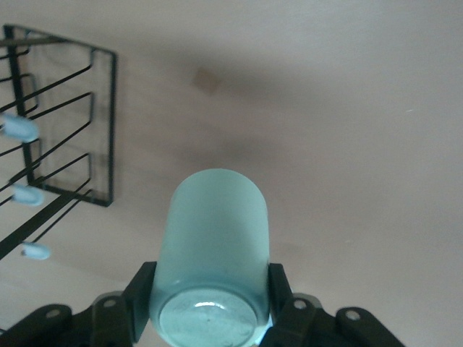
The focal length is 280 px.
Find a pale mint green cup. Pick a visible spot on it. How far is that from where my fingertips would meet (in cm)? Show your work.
Where the fingertips would meet: pixel (214, 276), depth ~ 16.4 cm
Pale mint green cup: pixel (210, 301), depth ~ 11.9 cm
Ahead = object depth - fingertip depth = 11.9 - 16.4 = -4.5 cm
Right of the fingertips ~ 0.1 cm
Down from the fingertips ~ -0.5 cm
Straight-line distance = sqrt(ahead**2 + right**2 + down**2) = sqrt((-4.5)**2 + 0.1**2 + (-0.5)**2) = 4.5 cm
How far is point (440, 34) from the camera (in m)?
0.28
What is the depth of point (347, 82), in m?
0.31
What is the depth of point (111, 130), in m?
0.38
